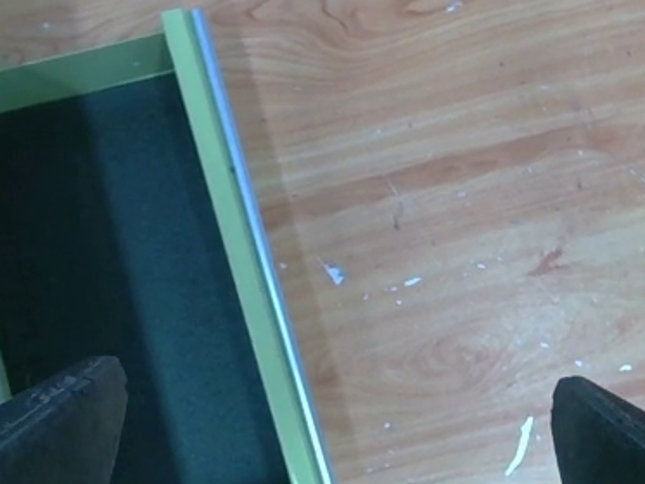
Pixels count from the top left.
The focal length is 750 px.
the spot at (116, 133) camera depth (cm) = 40
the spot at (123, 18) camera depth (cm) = 42
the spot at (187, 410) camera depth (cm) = 39
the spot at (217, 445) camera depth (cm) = 39
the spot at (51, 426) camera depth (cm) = 11
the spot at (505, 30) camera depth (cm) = 41
